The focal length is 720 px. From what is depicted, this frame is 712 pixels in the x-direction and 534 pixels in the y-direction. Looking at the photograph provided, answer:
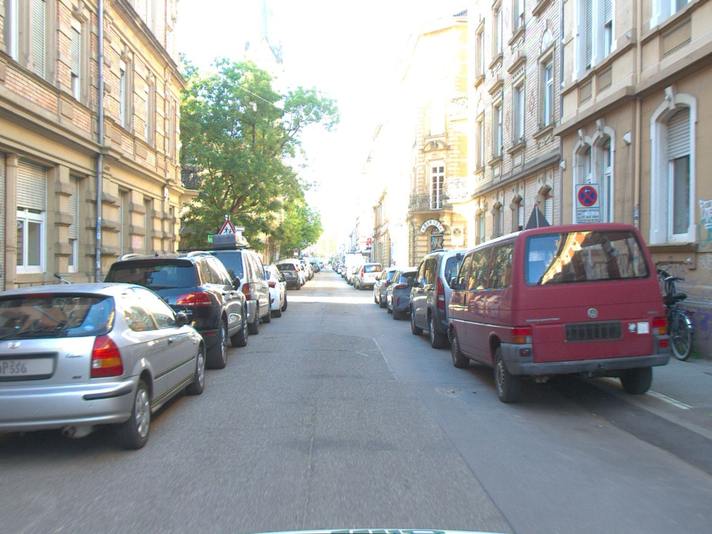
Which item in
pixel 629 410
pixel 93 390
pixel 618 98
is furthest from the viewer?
pixel 618 98

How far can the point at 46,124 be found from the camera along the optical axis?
48.7ft

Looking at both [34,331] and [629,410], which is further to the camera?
[629,410]

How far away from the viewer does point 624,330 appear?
780 cm

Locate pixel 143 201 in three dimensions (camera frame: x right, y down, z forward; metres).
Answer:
(-6.86, -2.02, 23.07)

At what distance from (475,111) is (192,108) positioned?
15518 mm

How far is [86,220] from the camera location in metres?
18.2

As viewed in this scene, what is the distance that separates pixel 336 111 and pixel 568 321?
35.0 metres

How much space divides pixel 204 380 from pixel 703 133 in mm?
8565

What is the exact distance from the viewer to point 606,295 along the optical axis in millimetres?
7841

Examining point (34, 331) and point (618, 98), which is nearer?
point (34, 331)

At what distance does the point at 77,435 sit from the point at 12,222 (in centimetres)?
988

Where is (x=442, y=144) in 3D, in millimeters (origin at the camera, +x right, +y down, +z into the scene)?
(5308, -7134, 44100)

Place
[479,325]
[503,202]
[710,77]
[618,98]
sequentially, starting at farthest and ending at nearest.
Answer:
[503,202] > [618,98] > [710,77] > [479,325]

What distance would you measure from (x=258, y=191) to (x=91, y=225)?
23.8 m

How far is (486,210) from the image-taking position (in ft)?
88.7

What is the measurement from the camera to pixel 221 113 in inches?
1558

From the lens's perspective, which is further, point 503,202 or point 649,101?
point 503,202

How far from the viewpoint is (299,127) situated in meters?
42.4

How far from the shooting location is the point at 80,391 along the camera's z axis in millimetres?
5612

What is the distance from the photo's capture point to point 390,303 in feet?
78.0

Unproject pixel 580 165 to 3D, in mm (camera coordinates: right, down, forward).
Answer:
(5212, -2240, 16721)

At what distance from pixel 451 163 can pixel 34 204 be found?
31503 millimetres
